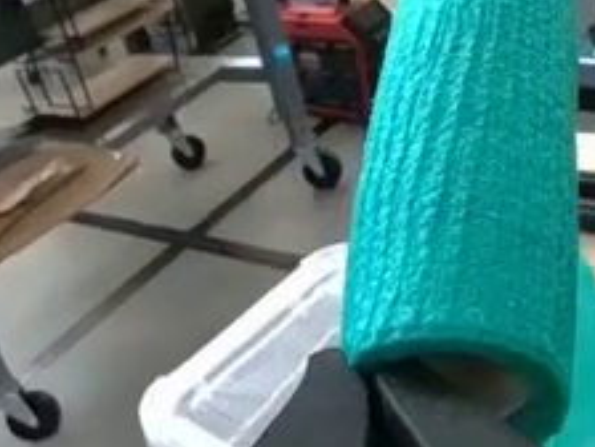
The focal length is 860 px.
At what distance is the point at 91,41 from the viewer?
8.427 feet

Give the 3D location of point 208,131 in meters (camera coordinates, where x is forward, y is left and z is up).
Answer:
(3.456, 0.358, 0.366)

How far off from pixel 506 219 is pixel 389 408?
0.030 m

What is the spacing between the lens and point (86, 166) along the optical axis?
2.227 m

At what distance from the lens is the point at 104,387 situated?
2.161 meters

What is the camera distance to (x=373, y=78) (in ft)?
9.415

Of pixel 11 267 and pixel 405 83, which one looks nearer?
pixel 405 83

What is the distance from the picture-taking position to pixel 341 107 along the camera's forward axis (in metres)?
2.967

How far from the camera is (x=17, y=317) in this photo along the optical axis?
8.328 ft

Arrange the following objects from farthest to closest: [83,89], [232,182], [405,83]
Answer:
[232,182]
[83,89]
[405,83]

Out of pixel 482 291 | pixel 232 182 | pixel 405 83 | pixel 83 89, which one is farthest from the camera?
pixel 232 182

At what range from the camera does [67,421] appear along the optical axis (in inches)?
81.65

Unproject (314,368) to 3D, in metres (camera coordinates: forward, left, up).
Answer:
(0.099, -0.002, -0.017)

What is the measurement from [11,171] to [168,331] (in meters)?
0.589

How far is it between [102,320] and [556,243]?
2.424m

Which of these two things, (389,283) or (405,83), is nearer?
(389,283)

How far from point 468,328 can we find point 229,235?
261.1 cm

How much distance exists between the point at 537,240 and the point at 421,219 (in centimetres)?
1.4

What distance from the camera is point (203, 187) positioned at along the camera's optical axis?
3.045 meters

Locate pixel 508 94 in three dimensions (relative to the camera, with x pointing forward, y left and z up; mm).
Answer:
(117, -28, 17)

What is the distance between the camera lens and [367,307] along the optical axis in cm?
10.2

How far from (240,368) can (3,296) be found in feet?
7.765
